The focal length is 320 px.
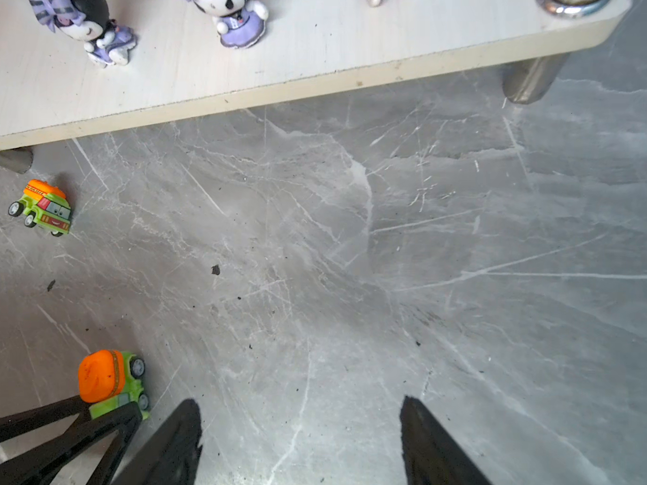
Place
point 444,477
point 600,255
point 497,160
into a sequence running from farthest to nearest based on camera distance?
1. point 497,160
2. point 600,255
3. point 444,477

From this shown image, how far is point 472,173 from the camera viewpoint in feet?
0.702

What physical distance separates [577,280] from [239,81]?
0.223 meters

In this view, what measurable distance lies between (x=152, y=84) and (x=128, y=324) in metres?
0.170

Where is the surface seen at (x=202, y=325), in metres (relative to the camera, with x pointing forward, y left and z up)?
(0.229, 0.091, -0.057)

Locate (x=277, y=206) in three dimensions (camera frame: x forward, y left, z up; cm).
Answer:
(23.8, 3.6, 2.6)

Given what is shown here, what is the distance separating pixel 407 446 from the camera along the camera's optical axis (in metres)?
0.093

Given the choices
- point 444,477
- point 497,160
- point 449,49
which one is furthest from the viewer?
point 497,160

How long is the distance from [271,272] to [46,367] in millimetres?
210

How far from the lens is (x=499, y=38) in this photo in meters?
0.159

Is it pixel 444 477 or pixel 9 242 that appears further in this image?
pixel 9 242

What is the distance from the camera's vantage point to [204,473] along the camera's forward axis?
0.207 metres

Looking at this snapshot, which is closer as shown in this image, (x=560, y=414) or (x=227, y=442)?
(x=560, y=414)

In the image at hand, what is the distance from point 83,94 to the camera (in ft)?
0.712

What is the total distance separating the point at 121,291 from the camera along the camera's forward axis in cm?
25.0

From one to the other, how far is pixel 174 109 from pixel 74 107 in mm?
86

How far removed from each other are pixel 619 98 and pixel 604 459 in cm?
19.0

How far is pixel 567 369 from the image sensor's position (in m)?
0.181

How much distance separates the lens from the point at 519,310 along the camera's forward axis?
19.2cm

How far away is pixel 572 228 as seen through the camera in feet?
0.641

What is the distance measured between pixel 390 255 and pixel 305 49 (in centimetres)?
12.9

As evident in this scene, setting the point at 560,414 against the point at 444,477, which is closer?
the point at 444,477

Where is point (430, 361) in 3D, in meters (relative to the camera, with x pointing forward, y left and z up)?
(0.195, -0.062, -0.066)
